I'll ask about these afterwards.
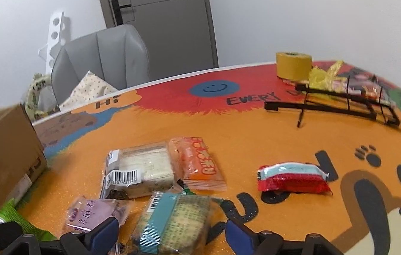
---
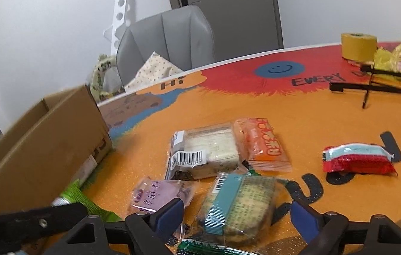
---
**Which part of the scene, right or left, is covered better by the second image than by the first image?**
Left

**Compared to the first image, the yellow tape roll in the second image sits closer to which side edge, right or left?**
Right

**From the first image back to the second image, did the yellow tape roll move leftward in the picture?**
No

